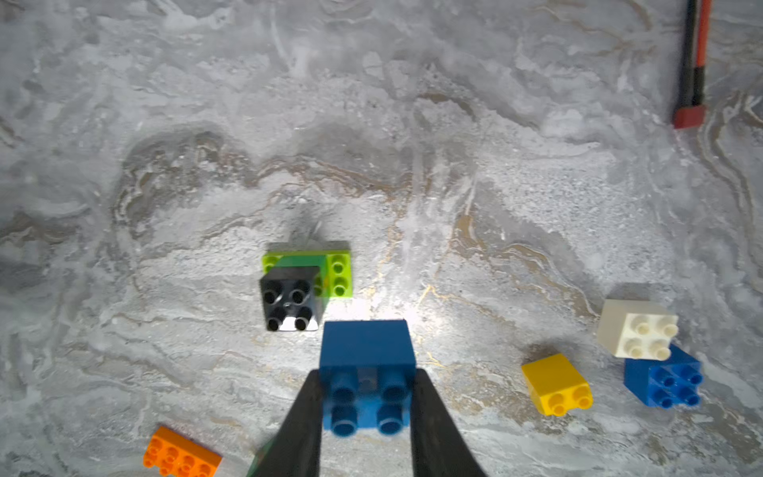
Q1. Ignore everything else; how wide is the blue lego brick at (x=366, y=371), in cm?
A1. Roughly 3.0 centimetres.

Q2. Tell me the distance between the camera and the blue lego brick at (x=366, y=371). Measure in cm.
A2. It's about 8.6 centimetres away.

